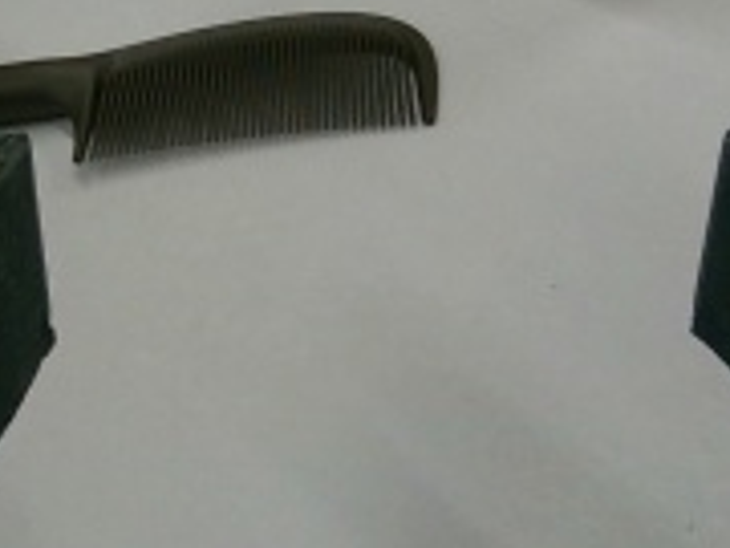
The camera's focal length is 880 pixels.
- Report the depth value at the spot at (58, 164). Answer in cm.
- 26.0 centimeters
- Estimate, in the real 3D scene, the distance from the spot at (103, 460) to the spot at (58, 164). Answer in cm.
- 10.5 centimeters
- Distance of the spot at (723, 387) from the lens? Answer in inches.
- 7.1 inches
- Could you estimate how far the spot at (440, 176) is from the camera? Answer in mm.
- 230 millimeters
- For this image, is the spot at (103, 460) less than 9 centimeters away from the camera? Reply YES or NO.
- NO
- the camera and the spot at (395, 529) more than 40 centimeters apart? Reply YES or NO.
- NO
